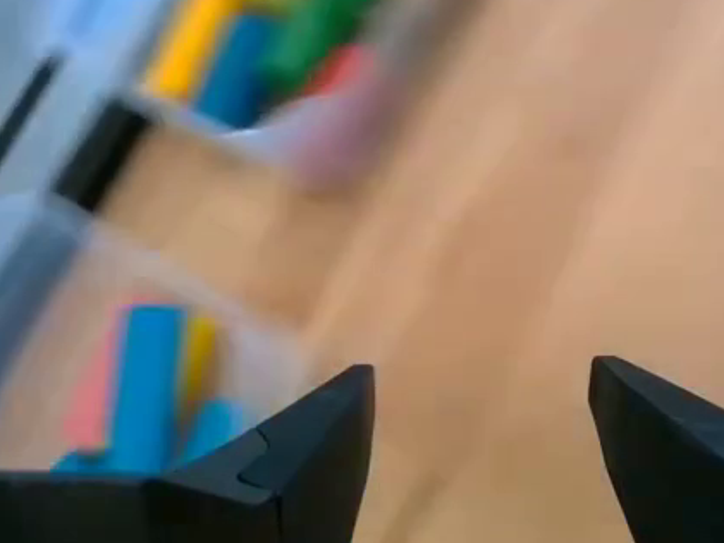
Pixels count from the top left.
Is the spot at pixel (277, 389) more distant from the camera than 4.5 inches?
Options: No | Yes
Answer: Yes
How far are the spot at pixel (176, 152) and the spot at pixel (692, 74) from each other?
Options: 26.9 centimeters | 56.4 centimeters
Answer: 26.9 centimeters
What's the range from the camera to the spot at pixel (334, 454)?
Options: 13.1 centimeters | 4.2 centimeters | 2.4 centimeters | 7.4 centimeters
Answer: 7.4 centimeters
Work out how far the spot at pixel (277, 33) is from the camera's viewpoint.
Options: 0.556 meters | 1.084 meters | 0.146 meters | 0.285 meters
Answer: 0.285 meters
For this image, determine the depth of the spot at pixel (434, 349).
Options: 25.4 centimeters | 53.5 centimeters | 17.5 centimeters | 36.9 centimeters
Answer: 25.4 centimeters
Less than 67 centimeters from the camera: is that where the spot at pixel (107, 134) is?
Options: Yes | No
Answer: Yes
